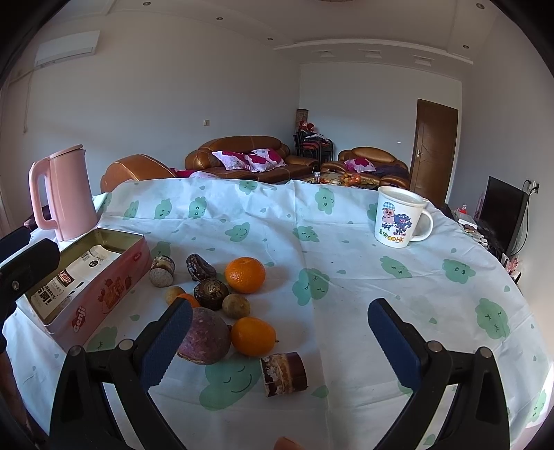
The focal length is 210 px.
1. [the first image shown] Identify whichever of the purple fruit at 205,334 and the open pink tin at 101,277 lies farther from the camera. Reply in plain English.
I'd go with the open pink tin.
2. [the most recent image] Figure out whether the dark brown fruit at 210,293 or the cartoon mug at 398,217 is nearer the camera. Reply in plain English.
I'd say the dark brown fruit.
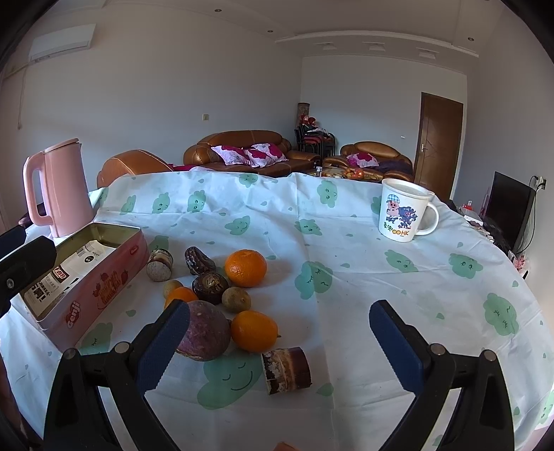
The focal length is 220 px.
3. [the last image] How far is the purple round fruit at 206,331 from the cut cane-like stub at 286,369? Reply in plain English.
It comes to 6.3 cm.
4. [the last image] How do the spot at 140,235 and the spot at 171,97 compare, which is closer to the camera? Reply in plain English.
The spot at 140,235 is nearer the lens.
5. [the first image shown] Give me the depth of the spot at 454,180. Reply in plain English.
296.0 cm from the camera.
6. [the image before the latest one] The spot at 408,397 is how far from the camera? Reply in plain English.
11.9 cm.
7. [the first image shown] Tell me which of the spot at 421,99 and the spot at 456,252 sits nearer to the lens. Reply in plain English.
Pretty sure it's the spot at 456,252.
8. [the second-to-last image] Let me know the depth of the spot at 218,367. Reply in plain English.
Depth: 15.7 cm.
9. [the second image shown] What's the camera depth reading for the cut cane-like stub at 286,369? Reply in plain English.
About 12.2 cm.
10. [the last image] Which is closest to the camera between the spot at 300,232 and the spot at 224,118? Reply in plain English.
That would be the spot at 300,232.
